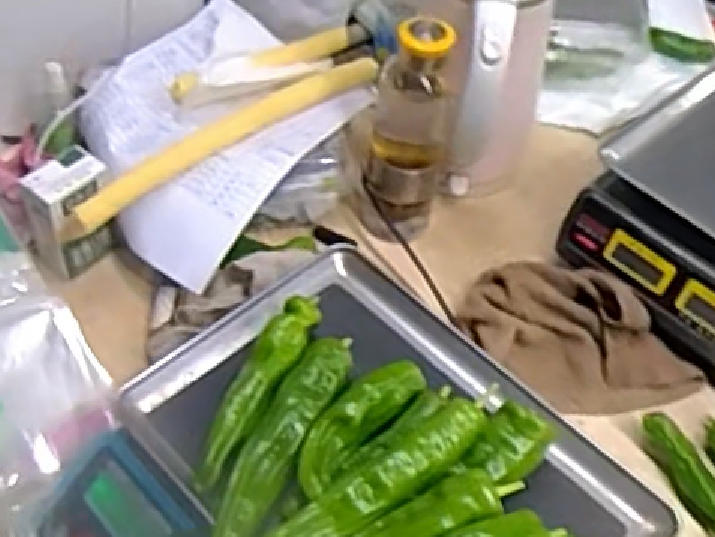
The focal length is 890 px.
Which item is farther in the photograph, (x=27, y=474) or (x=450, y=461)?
(x=27, y=474)

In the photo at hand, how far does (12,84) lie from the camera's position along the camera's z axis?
93.1cm

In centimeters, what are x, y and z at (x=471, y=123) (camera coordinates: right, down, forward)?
(10.5, -13.4, 82.6)

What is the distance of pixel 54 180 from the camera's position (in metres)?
0.807

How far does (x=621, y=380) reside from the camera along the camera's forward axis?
2.653ft

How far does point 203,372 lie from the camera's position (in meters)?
0.667

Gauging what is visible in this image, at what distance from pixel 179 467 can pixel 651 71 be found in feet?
2.430

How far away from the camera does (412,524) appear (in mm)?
540

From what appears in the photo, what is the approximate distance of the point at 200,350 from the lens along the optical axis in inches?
26.27

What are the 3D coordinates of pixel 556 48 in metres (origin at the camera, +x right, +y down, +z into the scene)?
(0.241, -0.266, 1.085)

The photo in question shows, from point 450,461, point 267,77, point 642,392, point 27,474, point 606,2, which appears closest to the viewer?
point 450,461

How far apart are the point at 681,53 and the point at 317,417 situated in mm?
804

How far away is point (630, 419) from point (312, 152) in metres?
0.381

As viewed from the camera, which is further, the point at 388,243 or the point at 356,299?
the point at 388,243

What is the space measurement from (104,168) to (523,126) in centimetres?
44.8

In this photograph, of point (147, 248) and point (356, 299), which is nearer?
point (356, 299)

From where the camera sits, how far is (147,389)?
0.645 metres

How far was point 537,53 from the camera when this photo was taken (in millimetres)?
887

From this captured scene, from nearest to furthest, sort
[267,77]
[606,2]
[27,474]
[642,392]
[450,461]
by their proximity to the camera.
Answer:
[450,461]
[27,474]
[642,392]
[267,77]
[606,2]

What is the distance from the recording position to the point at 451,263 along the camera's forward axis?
0.956m

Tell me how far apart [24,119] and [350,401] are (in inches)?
22.15

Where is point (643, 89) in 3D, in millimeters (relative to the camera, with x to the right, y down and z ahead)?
(339, -212, 1064)

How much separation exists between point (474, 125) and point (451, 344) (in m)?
0.239
